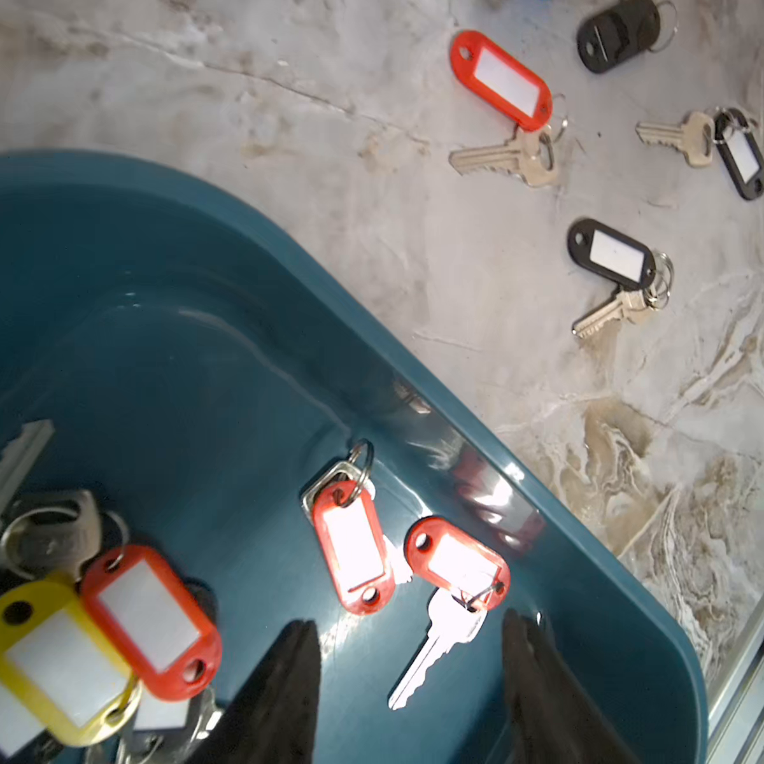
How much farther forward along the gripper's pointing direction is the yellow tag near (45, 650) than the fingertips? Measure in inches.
0.5 inches

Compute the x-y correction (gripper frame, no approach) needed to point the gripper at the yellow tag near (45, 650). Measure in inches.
left: 3.9 inches / down: 0.9 inches

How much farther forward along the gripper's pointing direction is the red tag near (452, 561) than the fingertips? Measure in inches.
2.4 inches

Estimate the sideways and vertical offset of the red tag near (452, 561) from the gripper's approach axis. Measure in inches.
right: 0.6 inches / down: 1.6 inches

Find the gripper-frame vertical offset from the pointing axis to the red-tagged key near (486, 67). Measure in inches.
up: 4.8 inches

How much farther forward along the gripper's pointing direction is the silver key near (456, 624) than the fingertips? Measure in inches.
2.1 inches

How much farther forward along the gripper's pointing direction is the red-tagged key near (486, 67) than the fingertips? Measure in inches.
5.9 inches

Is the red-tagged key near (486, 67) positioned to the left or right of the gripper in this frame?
right

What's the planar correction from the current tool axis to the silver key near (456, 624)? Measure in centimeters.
right: 1.7 centimeters / down: 6.8 centimeters

